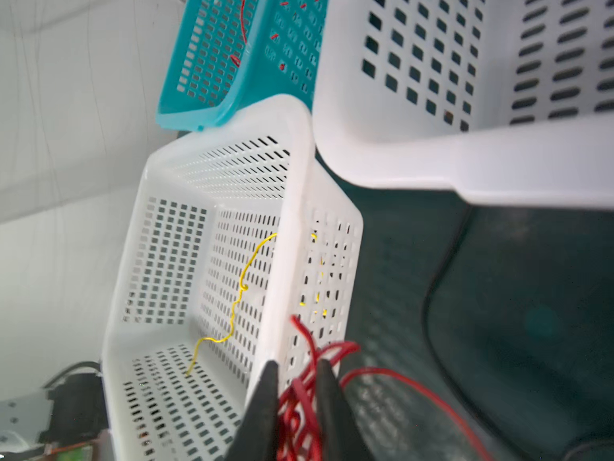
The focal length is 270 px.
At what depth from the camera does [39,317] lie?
0.614m

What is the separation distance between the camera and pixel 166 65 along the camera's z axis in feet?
2.100

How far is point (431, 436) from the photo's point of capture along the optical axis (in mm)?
158

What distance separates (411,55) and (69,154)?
735 millimetres

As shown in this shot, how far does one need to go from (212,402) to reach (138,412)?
0.070m

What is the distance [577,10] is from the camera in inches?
5.30

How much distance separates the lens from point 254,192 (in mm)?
288

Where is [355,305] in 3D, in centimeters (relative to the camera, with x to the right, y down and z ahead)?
(3.7, 5.4, 20.8)

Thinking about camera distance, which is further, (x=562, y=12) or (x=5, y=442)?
(x=5, y=442)

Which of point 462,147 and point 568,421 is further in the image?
point 568,421

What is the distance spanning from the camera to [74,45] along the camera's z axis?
53.3 cm

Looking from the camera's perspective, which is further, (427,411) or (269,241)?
(269,241)

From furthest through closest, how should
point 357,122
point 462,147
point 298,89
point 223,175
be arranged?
point 223,175 > point 298,89 > point 357,122 > point 462,147

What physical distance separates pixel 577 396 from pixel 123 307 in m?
0.436

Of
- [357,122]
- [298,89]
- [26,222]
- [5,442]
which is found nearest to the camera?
[357,122]

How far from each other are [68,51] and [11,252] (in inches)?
16.62

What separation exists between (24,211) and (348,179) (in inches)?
30.43

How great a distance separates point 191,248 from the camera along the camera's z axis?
396 mm

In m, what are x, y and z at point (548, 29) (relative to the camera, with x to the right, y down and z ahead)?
(0.128, -0.100, 0.142)

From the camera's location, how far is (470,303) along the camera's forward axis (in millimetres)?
155

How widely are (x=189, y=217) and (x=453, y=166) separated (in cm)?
38.7

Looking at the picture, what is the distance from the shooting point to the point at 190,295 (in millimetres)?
399

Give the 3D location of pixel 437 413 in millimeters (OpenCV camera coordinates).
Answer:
(74, 97, 158)
